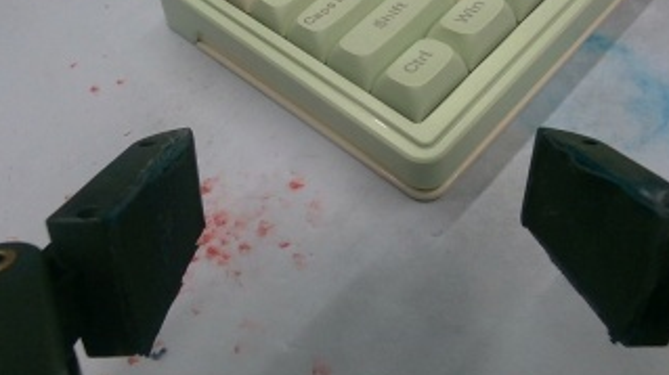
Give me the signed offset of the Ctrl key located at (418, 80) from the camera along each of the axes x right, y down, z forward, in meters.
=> 0.021, -0.029, 0.122
